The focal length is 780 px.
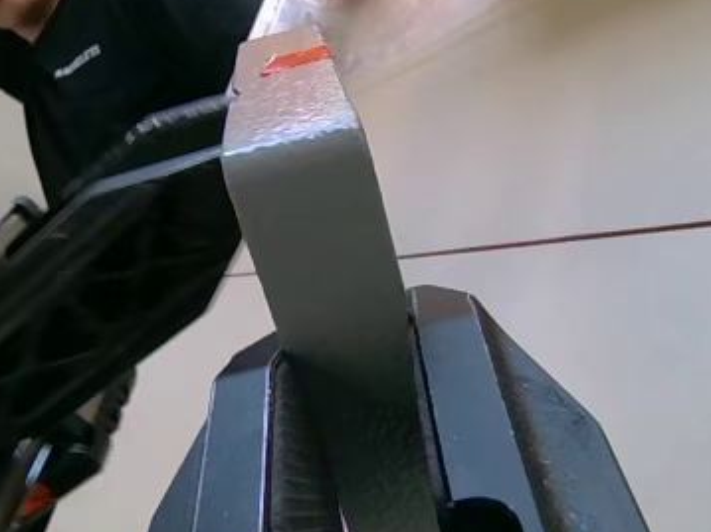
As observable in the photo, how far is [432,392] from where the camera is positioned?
0.073 meters

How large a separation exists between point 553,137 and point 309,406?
0.266 m

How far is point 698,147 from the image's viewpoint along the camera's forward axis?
0.884 ft

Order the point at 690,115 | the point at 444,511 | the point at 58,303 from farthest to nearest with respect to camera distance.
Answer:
the point at 690,115
the point at 58,303
the point at 444,511

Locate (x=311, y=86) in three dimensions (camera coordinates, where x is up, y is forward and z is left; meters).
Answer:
(0.023, 0.099, 0.006)

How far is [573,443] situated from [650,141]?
9.54 inches

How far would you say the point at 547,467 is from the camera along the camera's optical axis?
2.56 inches

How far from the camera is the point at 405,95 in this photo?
456 millimetres

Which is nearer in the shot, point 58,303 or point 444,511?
point 444,511

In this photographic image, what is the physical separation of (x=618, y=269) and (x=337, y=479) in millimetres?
197

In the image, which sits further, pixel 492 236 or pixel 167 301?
pixel 492 236

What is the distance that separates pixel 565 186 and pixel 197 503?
0.262 m

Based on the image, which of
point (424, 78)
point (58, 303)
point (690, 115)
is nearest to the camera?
point (58, 303)

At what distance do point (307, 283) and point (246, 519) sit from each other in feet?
0.089

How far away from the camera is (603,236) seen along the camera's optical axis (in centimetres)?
28.0

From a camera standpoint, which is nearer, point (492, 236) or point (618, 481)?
point (618, 481)

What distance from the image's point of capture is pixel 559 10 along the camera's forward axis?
376 mm

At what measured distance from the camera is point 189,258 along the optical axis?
129 mm

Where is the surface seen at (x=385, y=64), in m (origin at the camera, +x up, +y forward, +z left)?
(0.129, 0.506, -0.019)

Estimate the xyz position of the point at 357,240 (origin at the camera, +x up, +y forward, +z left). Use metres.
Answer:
(0.003, 0.081, 0.000)

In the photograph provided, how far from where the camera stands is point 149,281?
0.429 feet

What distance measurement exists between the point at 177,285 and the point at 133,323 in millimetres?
12

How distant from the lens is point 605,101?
12.47 inches
